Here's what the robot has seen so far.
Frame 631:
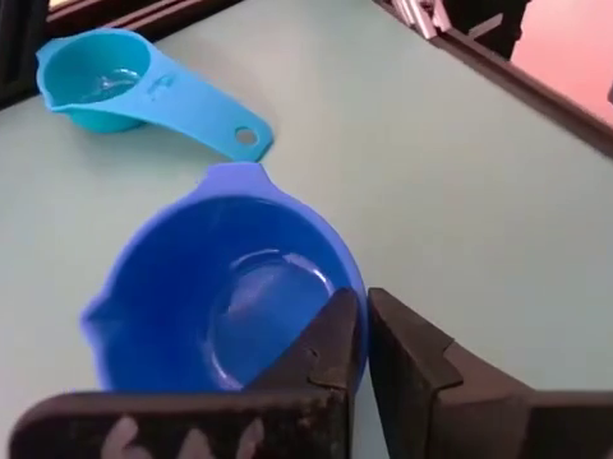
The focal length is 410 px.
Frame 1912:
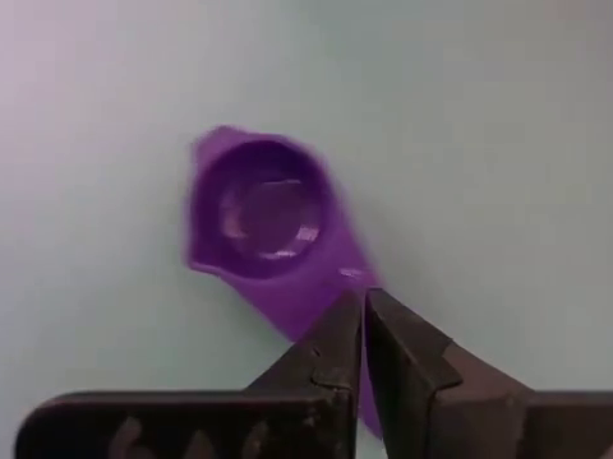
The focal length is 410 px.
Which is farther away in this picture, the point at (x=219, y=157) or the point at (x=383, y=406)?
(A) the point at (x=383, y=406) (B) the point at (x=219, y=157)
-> B
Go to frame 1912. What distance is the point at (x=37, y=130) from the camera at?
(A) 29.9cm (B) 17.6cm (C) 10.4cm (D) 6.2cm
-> B
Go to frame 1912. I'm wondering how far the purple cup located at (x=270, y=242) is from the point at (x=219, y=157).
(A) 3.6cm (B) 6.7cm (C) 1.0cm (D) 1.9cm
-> A
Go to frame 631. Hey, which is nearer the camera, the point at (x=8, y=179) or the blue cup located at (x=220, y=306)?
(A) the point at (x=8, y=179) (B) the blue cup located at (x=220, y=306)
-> B
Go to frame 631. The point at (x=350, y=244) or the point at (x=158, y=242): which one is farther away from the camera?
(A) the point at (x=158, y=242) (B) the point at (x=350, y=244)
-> B
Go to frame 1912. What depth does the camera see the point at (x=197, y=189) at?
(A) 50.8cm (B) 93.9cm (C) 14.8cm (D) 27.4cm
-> C
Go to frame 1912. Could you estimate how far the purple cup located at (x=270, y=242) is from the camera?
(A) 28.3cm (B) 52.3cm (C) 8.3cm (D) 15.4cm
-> D
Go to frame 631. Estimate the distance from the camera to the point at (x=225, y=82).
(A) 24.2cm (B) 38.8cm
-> A
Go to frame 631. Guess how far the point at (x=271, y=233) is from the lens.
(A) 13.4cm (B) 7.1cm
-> A
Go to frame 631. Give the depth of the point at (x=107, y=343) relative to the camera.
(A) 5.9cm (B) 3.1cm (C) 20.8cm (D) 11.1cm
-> D
